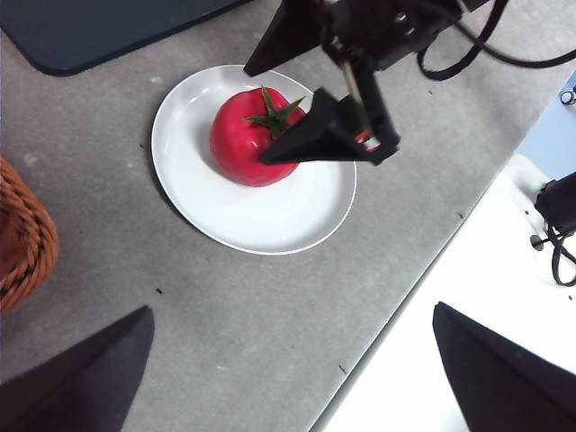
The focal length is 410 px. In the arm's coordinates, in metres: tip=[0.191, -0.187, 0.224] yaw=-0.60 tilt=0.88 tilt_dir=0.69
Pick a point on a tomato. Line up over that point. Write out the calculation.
Tomato: at (240, 137)
Going straight down, the gripper lands at: (208, 381)
Offset right in the image: about 0.001 m
Offset up in the image: about 0.172 m
Image right, in the arm's axes = (cos(yaw), sin(yaw)) = (cos(-0.60), sin(-0.60)) = (0.825, -0.565)
Image up, in the arm's axes = (-sin(yaw), cos(yaw)) = (0.565, 0.825)
Move = offset right * image right + offset up * image up = 0.001 * (0.825, -0.565) + 0.172 * (0.565, 0.825) = (0.098, 0.141) m
Goal = tip + move = (0.191, -0.187) + (0.098, 0.141) = (0.289, -0.046) m
Length of the move = sqrt(0.098^2 + 0.141^2) = 0.172 m
Lined up to begin with (within 0.02 m)? 0.172 >= 0.02, so no
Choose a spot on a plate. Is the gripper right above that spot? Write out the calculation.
Plate: at (283, 218)
Going straight down, the gripper lands at: (208, 381)
Offset right in the image: about 0.052 m
Offset up in the image: about 0.135 m
Image right, in the arm's axes = (cos(yaw), sin(yaw)) = (cos(-0.60), sin(-0.60)) = (0.825, -0.565)
Image up, in the arm's axes = (-sin(yaw), cos(yaw)) = (0.565, 0.825)
Move = offset right * image right + offset up * image up = 0.052 * (0.825, -0.565) + 0.135 * (0.565, 0.825) = (0.119, 0.082) m
Goal = tip + move = (0.191, -0.187) + (0.119, 0.082) = (0.310, -0.105) m
Length of the move = sqrt(0.119^2 + 0.082^2) = 0.145 m
Lined up (within 0.02 m)? 0.145 >= 0.02, so no
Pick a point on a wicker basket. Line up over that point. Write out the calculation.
Wicker basket: at (29, 238)
Going straight down, the gripper lands at: (208, 381)
Offset right in the image: about -0.115 m
Offset up in the image: about 0.065 m
Image right, in the arm's axes = (cos(yaw), sin(yaw)) = (cos(-0.60), sin(-0.60)) = (0.825, -0.565)
Image up, in the arm's axes = (-sin(yaw), cos(yaw)) = (0.565, 0.825)
Move = offset right * image right + offset up * image up = -0.115 * (0.825, -0.565) + 0.065 * (0.565, 0.825) = (-0.058, 0.119) m
Goal = tip + move = (0.191, -0.187) + (-0.058, 0.119) = (0.133, -0.068) m
Length of the move = sqrt((-0.058)^2 + 0.119^2) = 0.132 m
Lined up to begin with (within 0.02 m)? 0.132 >= 0.02, so no
